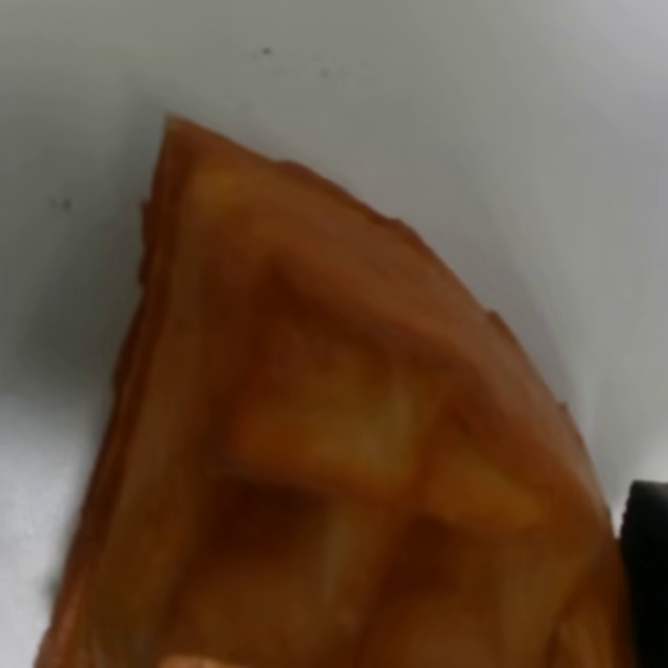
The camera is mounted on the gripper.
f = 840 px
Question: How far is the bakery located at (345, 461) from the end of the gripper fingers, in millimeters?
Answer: 30 millimeters

